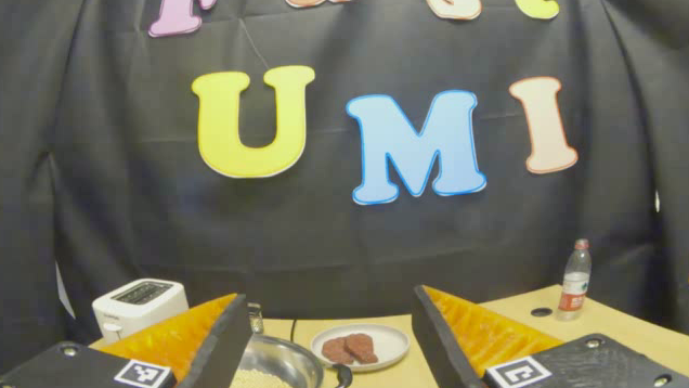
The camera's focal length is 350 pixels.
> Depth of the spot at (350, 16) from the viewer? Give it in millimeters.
893
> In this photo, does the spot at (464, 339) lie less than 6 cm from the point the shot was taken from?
No.
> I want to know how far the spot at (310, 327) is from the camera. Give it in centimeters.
86.3
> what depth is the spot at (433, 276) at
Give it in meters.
0.928
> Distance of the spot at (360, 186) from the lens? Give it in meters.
0.914
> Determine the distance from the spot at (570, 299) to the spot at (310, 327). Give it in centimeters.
64.5
